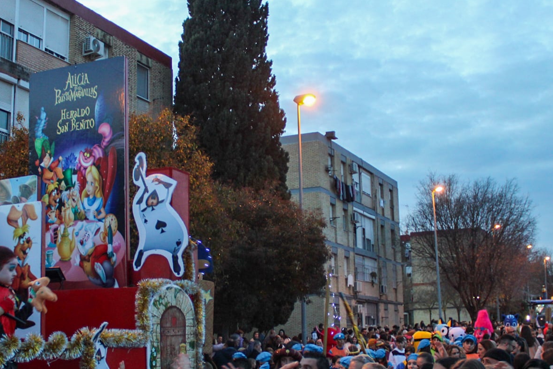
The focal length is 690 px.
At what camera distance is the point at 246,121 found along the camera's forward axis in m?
28.9

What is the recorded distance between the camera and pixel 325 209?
39.3 m

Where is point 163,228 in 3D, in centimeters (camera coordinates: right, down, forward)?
(-188, 74, 1135)

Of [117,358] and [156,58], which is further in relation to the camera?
[156,58]

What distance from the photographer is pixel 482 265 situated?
36828 millimetres

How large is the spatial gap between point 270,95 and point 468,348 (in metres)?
20.1

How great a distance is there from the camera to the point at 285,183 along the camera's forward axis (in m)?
30.3

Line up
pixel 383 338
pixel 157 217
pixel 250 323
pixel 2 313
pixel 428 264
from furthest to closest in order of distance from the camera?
pixel 428 264 > pixel 250 323 > pixel 383 338 > pixel 157 217 > pixel 2 313

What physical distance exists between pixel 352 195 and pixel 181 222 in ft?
105

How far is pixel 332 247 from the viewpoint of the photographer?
39.1 metres

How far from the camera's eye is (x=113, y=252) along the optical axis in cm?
1155

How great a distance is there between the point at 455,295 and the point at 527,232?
30.7 ft

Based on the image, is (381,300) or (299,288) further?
(381,300)

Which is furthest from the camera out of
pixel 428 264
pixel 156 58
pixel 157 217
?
pixel 428 264

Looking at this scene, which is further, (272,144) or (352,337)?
(272,144)

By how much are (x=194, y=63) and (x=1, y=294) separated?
2281cm

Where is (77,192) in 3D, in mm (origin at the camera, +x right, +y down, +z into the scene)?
(-3467, 149, 11840)

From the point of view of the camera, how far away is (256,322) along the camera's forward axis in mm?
25529

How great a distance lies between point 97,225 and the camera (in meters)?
11.6

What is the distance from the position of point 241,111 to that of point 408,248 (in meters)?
27.3

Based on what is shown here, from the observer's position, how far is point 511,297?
137 ft

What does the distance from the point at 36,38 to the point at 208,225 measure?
985 cm

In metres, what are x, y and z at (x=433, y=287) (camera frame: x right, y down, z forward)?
(11.67, 7.70, 51.38)
